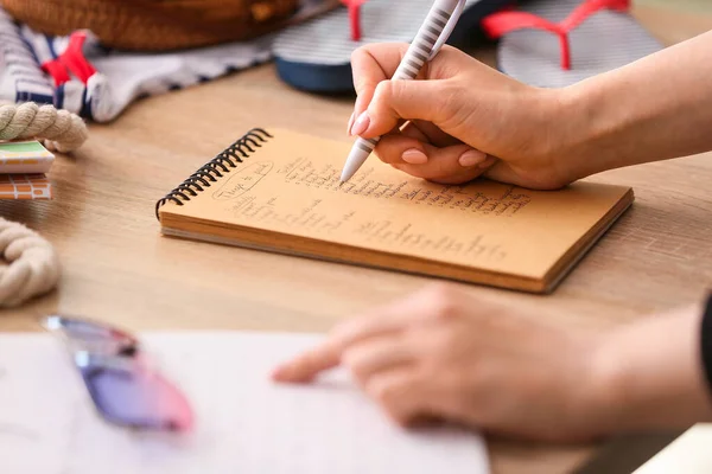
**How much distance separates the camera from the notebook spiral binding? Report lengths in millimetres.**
About 730 mm

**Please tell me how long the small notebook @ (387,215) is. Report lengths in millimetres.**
About 205 mm

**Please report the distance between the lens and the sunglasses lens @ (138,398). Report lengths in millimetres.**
About 545 mm

